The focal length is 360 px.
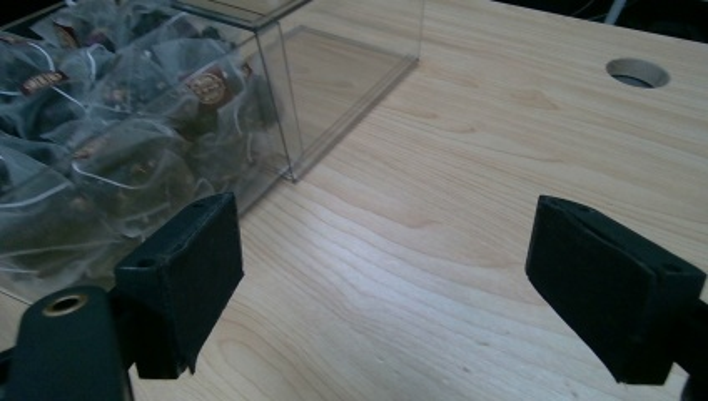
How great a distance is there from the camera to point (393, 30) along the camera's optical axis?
0.281 metres

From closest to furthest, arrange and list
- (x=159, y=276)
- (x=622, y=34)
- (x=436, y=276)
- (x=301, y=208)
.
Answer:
(x=159, y=276), (x=436, y=276), (x=301, y=208), (x=622, y=34)

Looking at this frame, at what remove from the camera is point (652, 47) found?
0.348 meters

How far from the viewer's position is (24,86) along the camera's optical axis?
16.9 cm

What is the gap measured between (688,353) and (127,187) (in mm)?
189

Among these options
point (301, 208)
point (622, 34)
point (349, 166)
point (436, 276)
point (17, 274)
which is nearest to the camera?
point (17, 274)

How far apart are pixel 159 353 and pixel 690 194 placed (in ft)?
0.993

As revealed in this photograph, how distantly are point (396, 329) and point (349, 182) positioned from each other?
0.346 ft

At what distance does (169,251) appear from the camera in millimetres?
67

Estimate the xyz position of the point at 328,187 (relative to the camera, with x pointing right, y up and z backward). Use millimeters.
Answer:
(-17, 8, -249)

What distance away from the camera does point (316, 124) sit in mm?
244

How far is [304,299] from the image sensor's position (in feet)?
0.647

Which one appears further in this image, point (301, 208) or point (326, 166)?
point (326, 166)

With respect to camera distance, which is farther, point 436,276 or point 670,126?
point 670,126

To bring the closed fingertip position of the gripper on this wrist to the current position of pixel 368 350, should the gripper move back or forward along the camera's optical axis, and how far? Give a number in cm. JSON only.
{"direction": "forward", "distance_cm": 6.6}

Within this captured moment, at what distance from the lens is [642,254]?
66 millimetres

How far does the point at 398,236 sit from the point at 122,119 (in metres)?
0.156

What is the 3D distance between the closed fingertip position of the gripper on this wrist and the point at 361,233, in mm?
113

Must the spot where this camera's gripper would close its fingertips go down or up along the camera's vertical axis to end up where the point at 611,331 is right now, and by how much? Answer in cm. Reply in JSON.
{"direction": "down", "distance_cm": 1.9}

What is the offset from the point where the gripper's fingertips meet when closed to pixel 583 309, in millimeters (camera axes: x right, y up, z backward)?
(41, -17, 35)

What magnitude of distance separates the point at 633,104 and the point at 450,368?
0.886 feet

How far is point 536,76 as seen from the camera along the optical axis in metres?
0.325

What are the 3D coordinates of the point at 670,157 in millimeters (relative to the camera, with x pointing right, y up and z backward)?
(222, 30, -253)

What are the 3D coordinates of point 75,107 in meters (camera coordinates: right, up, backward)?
(-0.134, 0.045, -0.173)

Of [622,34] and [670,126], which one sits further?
[622,34]

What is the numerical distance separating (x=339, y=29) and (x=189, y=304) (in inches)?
7.86

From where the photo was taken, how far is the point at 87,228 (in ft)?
0.506
